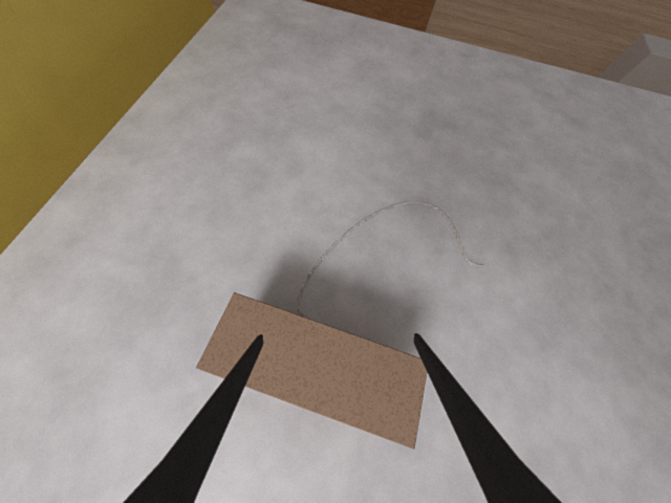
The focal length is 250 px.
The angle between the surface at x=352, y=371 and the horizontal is 0 degrees.
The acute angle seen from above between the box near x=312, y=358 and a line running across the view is 18 degrees.
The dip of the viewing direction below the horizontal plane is 67 degrees.
